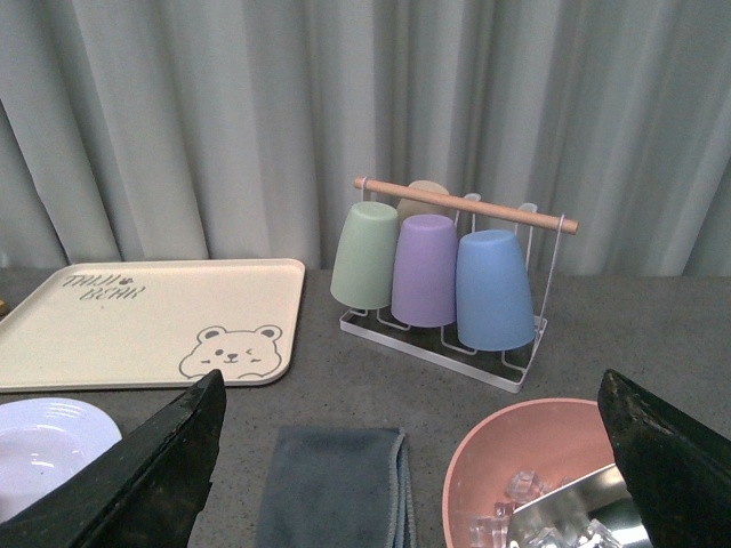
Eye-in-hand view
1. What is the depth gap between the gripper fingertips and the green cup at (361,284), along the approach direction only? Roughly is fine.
36 cm.
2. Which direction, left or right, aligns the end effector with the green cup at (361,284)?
Left.
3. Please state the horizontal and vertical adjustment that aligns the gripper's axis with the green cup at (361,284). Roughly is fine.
Left 1 cm / down 19 cm.
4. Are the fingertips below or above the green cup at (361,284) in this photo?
Below.
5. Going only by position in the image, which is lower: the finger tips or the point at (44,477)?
The point at (44,477).
